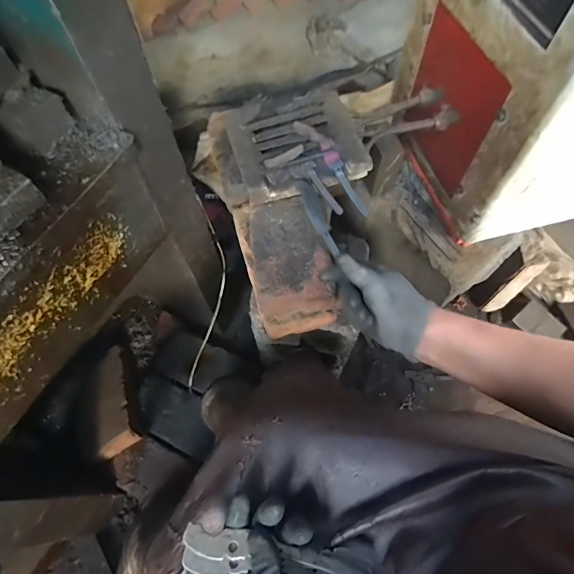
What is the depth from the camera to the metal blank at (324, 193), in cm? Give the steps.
Opposite edges: (308, 170), (341, 214)
Physical size across the line of sight ≈ 7.5 cm
Size in pixels = √((341 - 308)² + (214 - 170)²) = 55 px
Focal length ≈ 370 px
Distance from the camera = focal length · physical size / size in pixels = 370 · 7.5 / 55 = 50.5 cm
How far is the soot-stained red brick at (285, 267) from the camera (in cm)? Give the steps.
Opposite edges: (272, 201), (308, 332)
Physical size across the line of sight ≈ 20.5 cm
Size in pixels = √((308 - 272)² + (332 - 201)²) = 136 px
Distance from the camera = focal length · physical size / size in pixels = 370 · 20.5 / 136 = 55.8 cm
